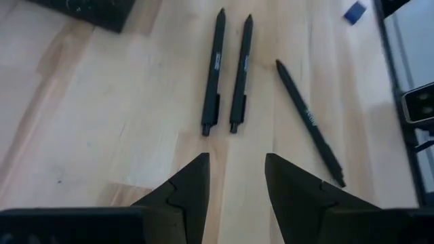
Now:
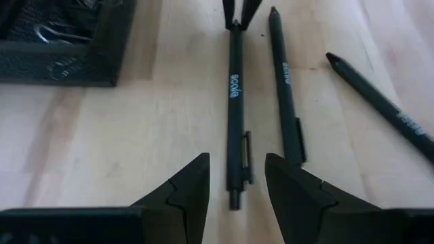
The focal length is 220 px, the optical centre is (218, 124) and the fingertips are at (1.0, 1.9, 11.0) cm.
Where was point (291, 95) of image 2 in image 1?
[245, 80]
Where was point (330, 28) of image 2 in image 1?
[284, 44]
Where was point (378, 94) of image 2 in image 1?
[298, 95]
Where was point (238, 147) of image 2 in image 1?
[213, 101]
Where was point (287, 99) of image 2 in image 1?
[242, 81]
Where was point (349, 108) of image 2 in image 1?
[279, 100]
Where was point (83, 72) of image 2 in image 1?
[92, 12]
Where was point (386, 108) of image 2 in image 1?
[301, 105]
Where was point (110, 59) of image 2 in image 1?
[122, 6]
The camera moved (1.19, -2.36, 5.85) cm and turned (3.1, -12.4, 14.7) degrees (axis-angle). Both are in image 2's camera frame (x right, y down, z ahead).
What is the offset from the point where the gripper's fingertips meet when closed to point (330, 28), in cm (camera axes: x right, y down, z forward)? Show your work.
In image 1: (284, 44)
Lens distortion: small
Without the rotation = (284, 44) rotated by (-3.1, 12.4, -14.7) degrees = (314, 30)
Disparity in x = 314 − 330 = -16 px
Pixels from centre = 314 − 218 = 96 px
Depth = (focal length × move right − pixels from centre × move ahead) / disparity = (220 × 1.19 − 96 × 5.85) / (-16) = (261.8 − 561.6) / (-16) = -299.8 / (-16) = 18.7 cm
Right of the camera = (x − centre x) × depth / focal length = (330 − 218) × 18.7 / 220 = 9.5 cm
Down from the camera = (y − centre y) × depth / focal length = (28 − 124) × 18.7 / 220 = -8.2 cm
From the fingertips = (right, down, depth) − fingertips = (9.5, -8.2, 18.7) − (1.0, 1.9, 11.0) = (8.5, -10.1, 7.7) cm
Between the fingers? no
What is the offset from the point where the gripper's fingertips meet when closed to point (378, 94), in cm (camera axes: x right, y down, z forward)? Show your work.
In image 1: (298, 95)
Lens distortion: small
Without the rotation = (298, 95) rotated by (-3.1, 12.4, -14.7) degrees = (346, 77)
Disparity in x = 346 − 378 = -32 px
Pixels from centre = 346 − 218 = 128 px
Depth = (focal length × move right − pixels from centre × move ahead) / disparity = (220 × 1.19 − 128 × 5.85) / (-32) = (261.8 − 748.8) / (-32) = -487 / (-32) = 15.2 cm
Right of the camera = (x − centre x) × depth / focal length = (378 − 218) × 15.2 / 220 = 11.1 cm
Down from the camera = (y − centre y) × depth / focal length = (94 − 124) × 15.2 / 220 = -2.1 cm
From the fingertips = (right, down, depth) − fingertips = (11.1, -2.1, 15.2) − (1.0, 1.9, 11.0) = (10.1, -4.0, 4.2) cm
Between the fingers? no
